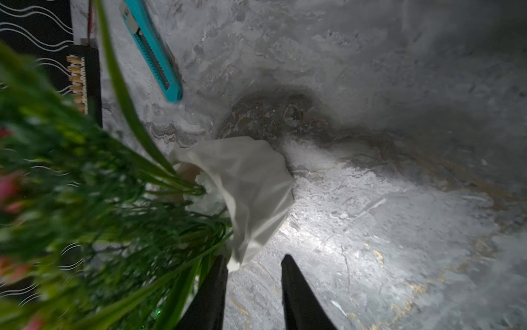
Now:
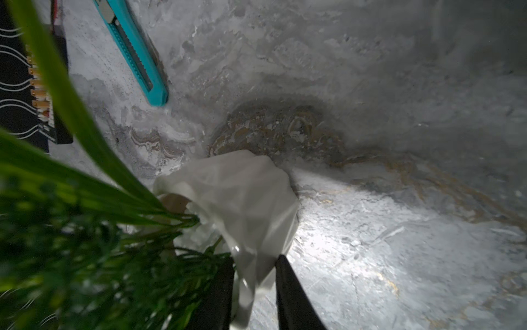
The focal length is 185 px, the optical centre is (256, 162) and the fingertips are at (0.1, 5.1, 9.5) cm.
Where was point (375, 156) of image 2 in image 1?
[358, 135]
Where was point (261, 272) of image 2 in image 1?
[251, 225]
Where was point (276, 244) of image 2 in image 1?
[266, 207]
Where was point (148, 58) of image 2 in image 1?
[165, 61]
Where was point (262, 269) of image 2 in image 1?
[254, 223]
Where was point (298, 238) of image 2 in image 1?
[294, 214]
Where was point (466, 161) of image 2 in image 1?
[436, 135]
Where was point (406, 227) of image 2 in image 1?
[388, 198]
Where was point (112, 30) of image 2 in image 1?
[137, 39]
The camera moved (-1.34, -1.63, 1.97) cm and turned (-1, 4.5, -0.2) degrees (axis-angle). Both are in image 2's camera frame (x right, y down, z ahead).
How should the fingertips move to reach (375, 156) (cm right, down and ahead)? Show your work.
In image 1: (358, 135)
Lens distortion: small
Corrected for the turn = (358, 135) rotated by (1, -4.5, 0.2) degrees = (340, 133)
Shift in x = 340 - 375 = -35 px
Pixels from centre = 340 - 256 = 84 px
Depth = (focal length * move right - pixels from centre * move ahead) / shift = (185 * (-1.34) - 84 * 1.97) / (-35) = (-247.9 - 165.48) / (-35) = -413.38 / (-35) = 11.8 cm
Right of the camera = (x - centre x) * depth / focal length = (375 - 256) * 11.8 / 185 = 7.6 cm
Down from the camera = (y - centre y) * depth / focal length = (156 - 162) * 11.8 / 185 = -0.4 cm
From the fingertips = (right, down, depth) - fingertips = (7.6, -0.4, 11.8) - (0.1, 5.1, 9.5) = (7.5, -5.5, 2.3) cm
Is that point where the fingertips would close? no
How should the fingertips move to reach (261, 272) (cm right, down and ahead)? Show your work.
In image 1: (251, 225)
Lens distortion: small
Corrected for the turn = (251, 225) rotated by (1, -4.5, 0.2) degrees = (236, 222)
Shift in y = 222 - 272 = -50 px
Pixels from centre = 222 - 162 = 60 px
Depth = (focal length * move down - pixels from centre * move ahead) / shift = (185 * (-1.63) - 60 * 1.97) / (-50) = (-301.55 - 118.2) / (-50) = -419.75 / (-50) = 8.4 cm
Right of the camera ≈ 0.2 cm
Down from the camera ≈ 4.7 cm
From the fingertips = (right, down, depth) - fingertips = (0.2, 4.7, 8.4) - (0.1, 5.1, 9.5) = (0.1, -0.4, -1.1) cm
Is that point where the fingertips would close? yes
